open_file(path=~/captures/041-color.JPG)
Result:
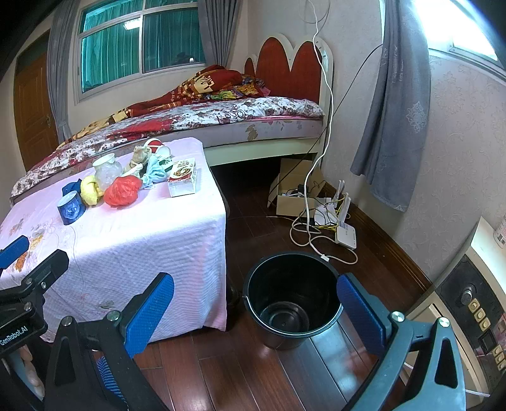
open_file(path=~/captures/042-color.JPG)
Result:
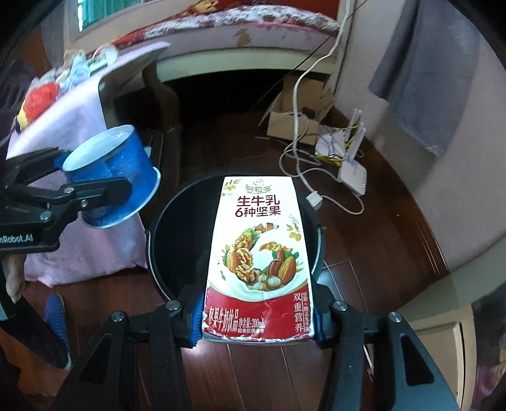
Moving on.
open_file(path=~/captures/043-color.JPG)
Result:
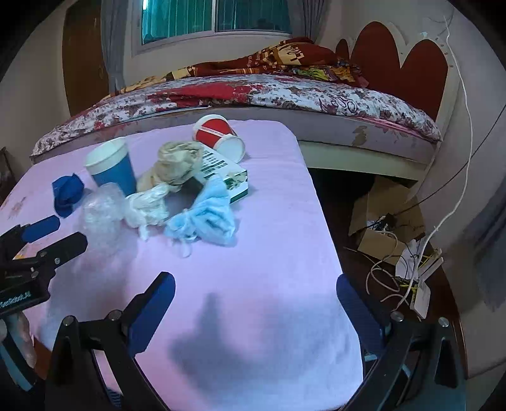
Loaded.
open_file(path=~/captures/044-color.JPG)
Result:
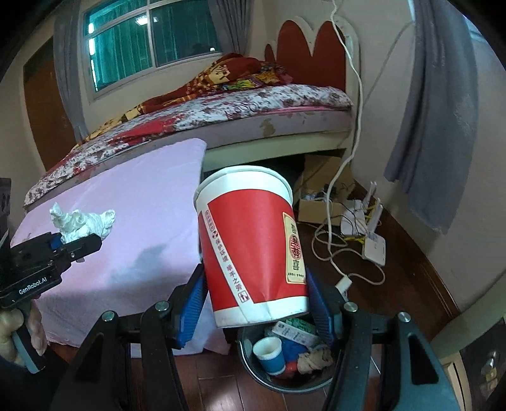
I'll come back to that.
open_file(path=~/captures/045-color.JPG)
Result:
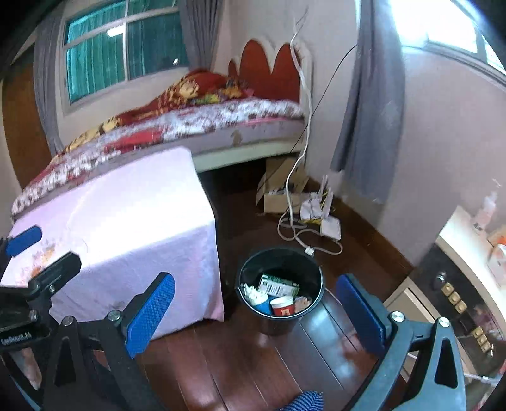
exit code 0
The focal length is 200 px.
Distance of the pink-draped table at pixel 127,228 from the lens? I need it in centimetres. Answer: By my estimate, the pink-draped table at pixel 127,228 is 38.4 centimeters from the camera.
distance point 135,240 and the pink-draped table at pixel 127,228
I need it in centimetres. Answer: The distance separating point 135,240 and the pink-draped table at pixel 127,228 is roughly 5.8 centimeters.
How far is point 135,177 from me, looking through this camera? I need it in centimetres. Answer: From the viewpoint of this photo, point 135,177 is 58.6 centimeters away.
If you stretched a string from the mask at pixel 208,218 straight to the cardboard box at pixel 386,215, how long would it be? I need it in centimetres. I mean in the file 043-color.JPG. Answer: distance from the mask at pixel 208,218 to the cardboard box at pixel 386,215 is roughly 90.2 centimeters
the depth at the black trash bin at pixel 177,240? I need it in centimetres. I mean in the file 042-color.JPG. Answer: The black trash bin at pixel 177,240 appears at a camera distance of 31.8 centimeters.
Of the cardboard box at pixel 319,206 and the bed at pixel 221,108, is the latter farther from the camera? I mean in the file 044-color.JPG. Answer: No
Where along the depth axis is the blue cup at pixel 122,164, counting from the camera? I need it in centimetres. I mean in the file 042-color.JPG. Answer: The distance from the camera to the blue cup at pixel 122,164 is 10.6 centimeters.
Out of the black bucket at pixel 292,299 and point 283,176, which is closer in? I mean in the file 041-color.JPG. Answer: Comparing the black bucket at pixel 292,299 and point 283,176, the smaller distance from the camera belongs to the black bucket at pixel 292,299.
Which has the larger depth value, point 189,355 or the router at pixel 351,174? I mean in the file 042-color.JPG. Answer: Out of point 189,355 and the router at pixel 351,174, the one further from the camera is the router at pixel 351,174.
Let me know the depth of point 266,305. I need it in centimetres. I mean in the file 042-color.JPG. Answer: Looking through the camera, point 266,305 is about 8.1 centimeters away.
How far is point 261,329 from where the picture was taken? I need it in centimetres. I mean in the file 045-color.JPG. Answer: Measured from the camera, point 261,329 is 60.1 centimeters away.
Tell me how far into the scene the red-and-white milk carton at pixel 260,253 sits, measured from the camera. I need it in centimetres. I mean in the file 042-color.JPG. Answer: The camera's distance to the red-and-white milk carton at pixel 260,253 comes out to 10.0 centimeters.
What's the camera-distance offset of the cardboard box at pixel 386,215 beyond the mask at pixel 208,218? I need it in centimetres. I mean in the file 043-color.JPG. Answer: Compared with the mask at pixel 208,218, the cardboard box at pixel 386,215 is farther from the lens by 60.0 centimeters.
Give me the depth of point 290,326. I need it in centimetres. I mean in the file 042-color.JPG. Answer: The range from the camera to point 290,326 is 7.2 centimeters.
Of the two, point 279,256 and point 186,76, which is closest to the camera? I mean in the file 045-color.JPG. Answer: In the comparison between point 279,256 and point 186,76, the closer to the camera is point 279,256.
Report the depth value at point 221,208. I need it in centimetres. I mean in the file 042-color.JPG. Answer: The camera sees point 221,208 at a depth of 12.1 centimeters.
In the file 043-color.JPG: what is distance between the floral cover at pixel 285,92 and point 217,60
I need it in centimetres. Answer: Straight-line distance, the floral cover at pixel 285,92 to point 217,60: 150.4 centimeters.
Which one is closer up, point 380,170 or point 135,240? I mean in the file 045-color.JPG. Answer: Of the two, point 380,170 and point 135,240, the one nearest the camera is point 135,240.
